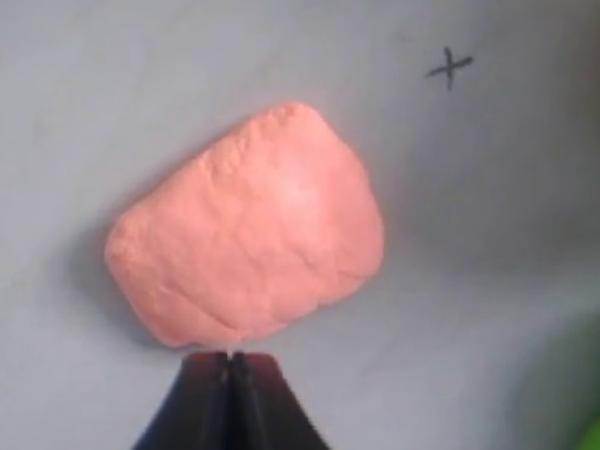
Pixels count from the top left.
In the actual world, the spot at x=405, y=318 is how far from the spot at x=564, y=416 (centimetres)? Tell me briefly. Around 4.9 cm, point to point.
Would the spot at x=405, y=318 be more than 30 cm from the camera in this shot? No.
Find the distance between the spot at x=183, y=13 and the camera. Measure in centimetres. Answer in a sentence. The depth is 16.5 cm.
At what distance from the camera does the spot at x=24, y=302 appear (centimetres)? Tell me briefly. Somewhere near 17.7 cm.
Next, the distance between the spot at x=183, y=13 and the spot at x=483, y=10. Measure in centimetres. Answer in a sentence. I get 6.5 cm.
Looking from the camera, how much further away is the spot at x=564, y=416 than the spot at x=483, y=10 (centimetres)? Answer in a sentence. Depth difference is 2.9 cm.
